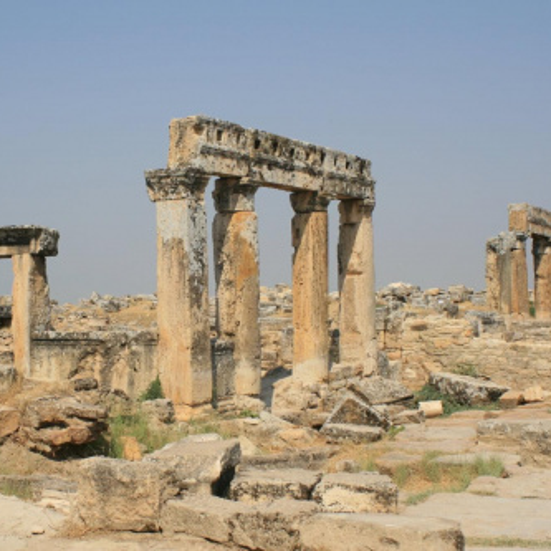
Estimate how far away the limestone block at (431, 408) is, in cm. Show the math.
Endpoints: (418, 409), (444, 409)
Actual size ≈ 39.0 cm
Apparent size = 444 - 418 = 26 px
Focal length ≈ 930 px
Depth = focal length * actual size / apparent size = 930 * 39.0 / 26 = 1395.0 cm
